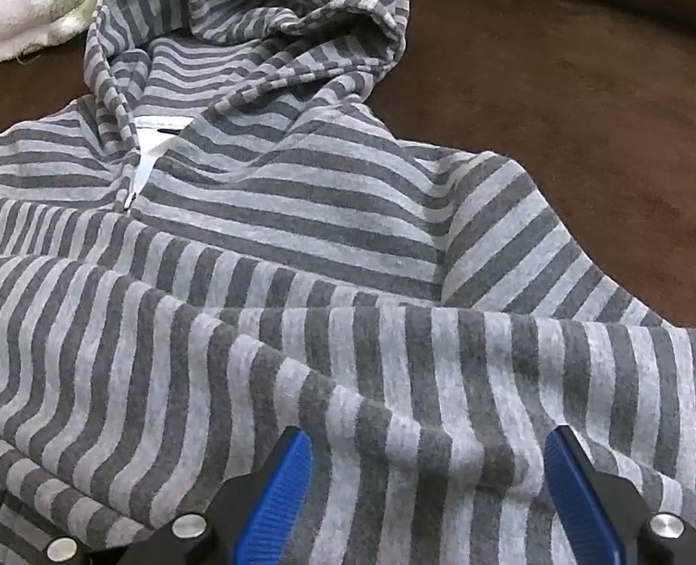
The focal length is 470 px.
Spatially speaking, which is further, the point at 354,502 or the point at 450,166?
the point at 450,166

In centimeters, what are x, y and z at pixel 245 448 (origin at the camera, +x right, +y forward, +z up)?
(-3.8, 15.4, -5.7)

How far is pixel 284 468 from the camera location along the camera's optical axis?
10.3 cm

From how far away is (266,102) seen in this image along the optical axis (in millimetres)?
260

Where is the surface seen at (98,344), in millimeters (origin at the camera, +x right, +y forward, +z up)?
(-112, 184, -25)

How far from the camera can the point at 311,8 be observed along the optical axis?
0.302 m

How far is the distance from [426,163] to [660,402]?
0.160 meters

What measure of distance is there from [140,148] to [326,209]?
128 millimetres

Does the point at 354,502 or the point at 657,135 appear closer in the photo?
the point at 354,502

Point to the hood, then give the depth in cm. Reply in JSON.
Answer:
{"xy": [270, 10], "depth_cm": 32.0}

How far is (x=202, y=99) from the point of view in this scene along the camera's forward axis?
0.290 m

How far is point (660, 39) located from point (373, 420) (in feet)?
1.485

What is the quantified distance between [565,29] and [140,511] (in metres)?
0.448

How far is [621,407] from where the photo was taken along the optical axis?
0.460 ft

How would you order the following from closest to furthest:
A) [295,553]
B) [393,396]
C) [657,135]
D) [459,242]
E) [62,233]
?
1. [295,553]
2. [393,396]
3. [459,242]
4. [62,233]
5. [657,135]

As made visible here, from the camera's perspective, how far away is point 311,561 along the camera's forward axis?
12.9 centimetres

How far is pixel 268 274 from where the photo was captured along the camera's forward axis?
197 millimetres

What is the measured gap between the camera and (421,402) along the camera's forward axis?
15.2 cm
